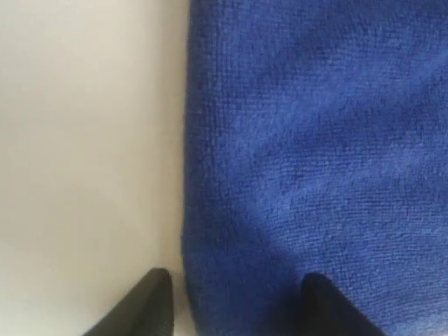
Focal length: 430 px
The lateral shift required before the jaws line up with the blue towel located at [351, 124] is 3.4cm right.
Depth-wise, along the approach, the blue towel located at [351, 124] lies in front of the fingers by 2.3cm.
In the wrist camera image, the vertical offset of the blue towel located at [351, 124] from the gripper's pointing line is 4.6cm up.
